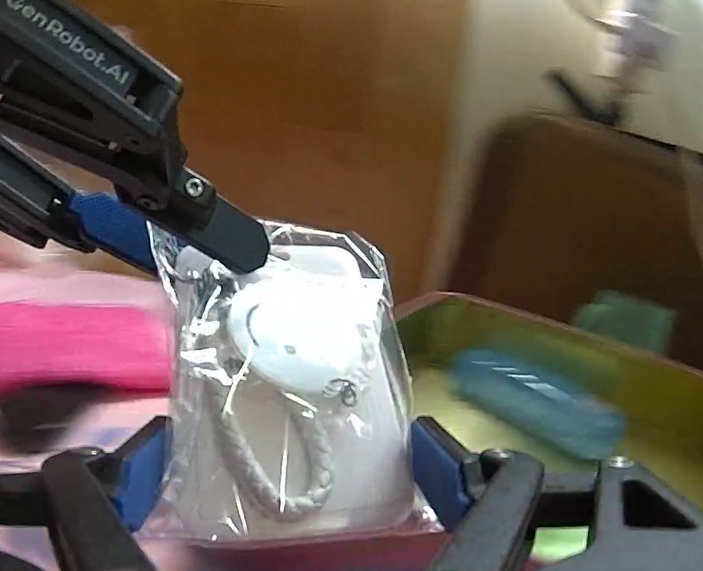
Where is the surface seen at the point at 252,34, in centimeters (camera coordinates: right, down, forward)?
(-9.3, -24.8, 48.3)

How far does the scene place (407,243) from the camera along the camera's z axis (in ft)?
1.724

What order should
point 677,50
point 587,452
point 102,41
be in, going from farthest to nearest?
point 677,50 → point 587,452 → point 102,41

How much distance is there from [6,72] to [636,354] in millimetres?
446

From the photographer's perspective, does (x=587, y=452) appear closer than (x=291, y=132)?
Yes

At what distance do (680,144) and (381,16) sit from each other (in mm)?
330

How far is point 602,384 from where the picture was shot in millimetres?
408

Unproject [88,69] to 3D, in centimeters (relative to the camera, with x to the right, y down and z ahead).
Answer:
(-5.2, -4.5, 9.4)

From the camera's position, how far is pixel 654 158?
0.460m

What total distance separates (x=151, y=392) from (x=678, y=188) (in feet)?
1.647

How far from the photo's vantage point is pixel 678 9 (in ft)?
1.423

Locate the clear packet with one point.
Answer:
[295, 385]

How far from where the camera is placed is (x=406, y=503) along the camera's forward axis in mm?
124

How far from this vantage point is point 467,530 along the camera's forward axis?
6.9 cm

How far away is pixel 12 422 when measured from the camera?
0.778 ft

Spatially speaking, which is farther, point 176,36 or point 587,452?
point 176,36

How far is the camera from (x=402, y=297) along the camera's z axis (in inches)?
21.40

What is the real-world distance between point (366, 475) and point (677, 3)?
57.4 centimetres
